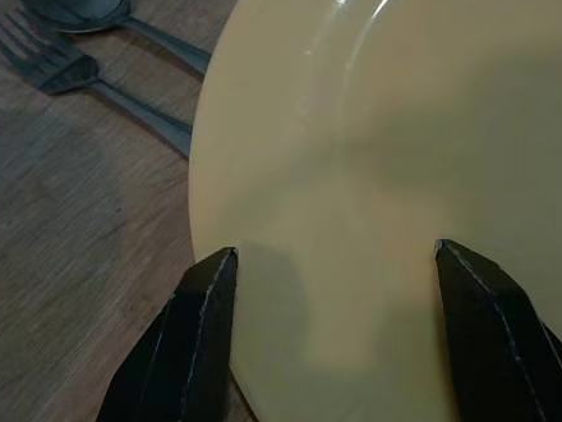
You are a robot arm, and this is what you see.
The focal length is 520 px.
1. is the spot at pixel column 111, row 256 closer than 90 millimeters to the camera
nope
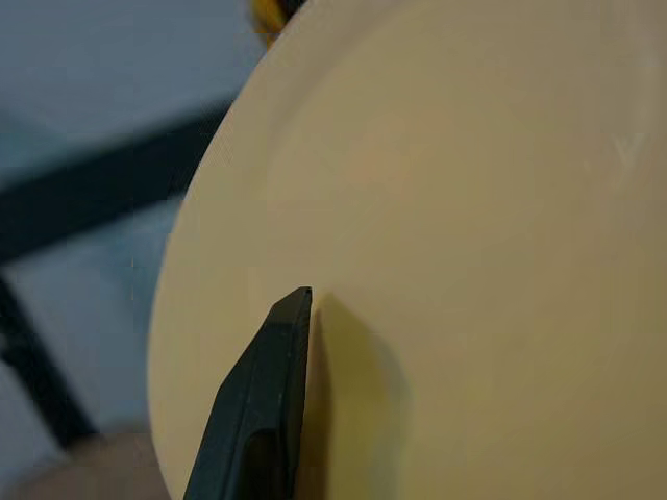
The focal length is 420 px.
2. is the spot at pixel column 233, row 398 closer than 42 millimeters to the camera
nope
